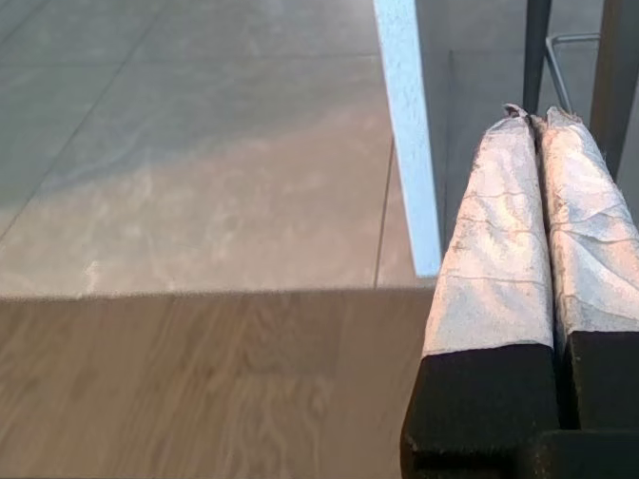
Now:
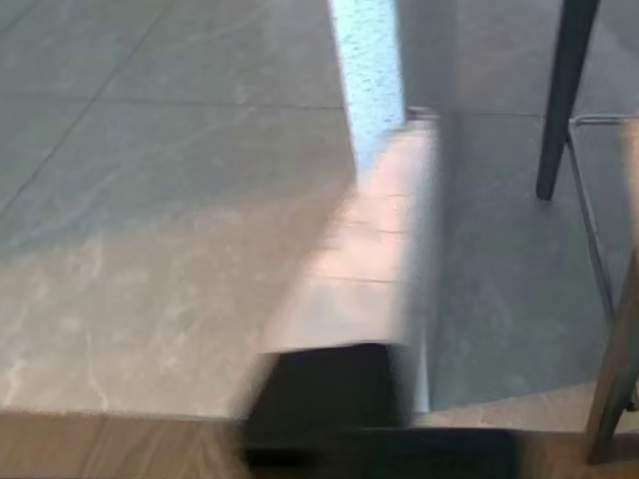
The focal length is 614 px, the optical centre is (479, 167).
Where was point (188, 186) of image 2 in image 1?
[219, 124]
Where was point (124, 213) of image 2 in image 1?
[165, 147]
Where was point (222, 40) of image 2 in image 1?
[233, 8]
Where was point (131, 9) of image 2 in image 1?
out of view
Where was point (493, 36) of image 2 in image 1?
out of view
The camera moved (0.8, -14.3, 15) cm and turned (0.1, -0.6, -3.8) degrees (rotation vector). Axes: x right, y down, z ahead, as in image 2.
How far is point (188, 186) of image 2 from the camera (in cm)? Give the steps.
In image 1: (219, 124)
Lens distortion: small
Without the rotation = (219, 124) rotated by (-0.1, 0.6, 3.8) degrees = (230, 108)
Shift in y = 108 - 186 = -78 px
Pixels from centre = 108 - 167 = -59 px
Depth = (focal length * move down - pixels from centre * move ahead) / shift = (614 * (-14.3) - (-59) * 15) / (-78) = (-8780.2 - (-885)) / (-78) = -7895.2 / (-78) = 101.2 cm
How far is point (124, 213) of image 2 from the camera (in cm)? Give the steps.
In image 1: (165, 147)
Lens distortion: small
Without the rotation = (165, 147) rotated by (-0.1, 0.6, 3.8) degrees = (175, 128)
Shift in y = 128 - 213 = -85 px
Pixels from centre = 128 - 167 = -39 px
Depth = (focal length * move down - pixels from centre * move ahead) / shift = (614 * (-14.3) - (-39) * 15) / (-85) = (-8780.2 - (-585)) / (-85) = -8195.2 / (-85) = 96.4 cm
